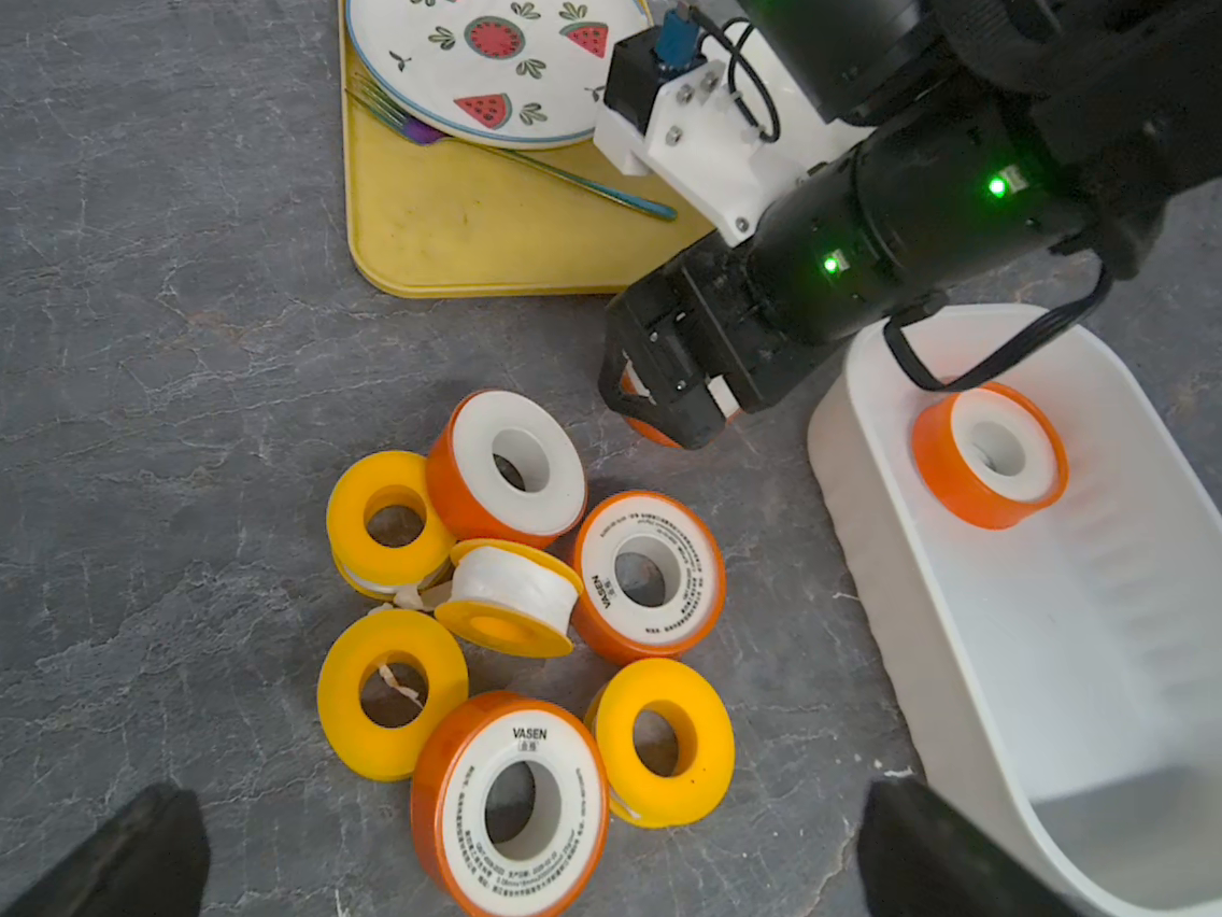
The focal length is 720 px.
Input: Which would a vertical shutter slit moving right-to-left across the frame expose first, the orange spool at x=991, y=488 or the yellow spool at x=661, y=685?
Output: The orange spool
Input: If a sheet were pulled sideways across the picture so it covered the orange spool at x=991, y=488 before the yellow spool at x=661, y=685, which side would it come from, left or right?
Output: Right
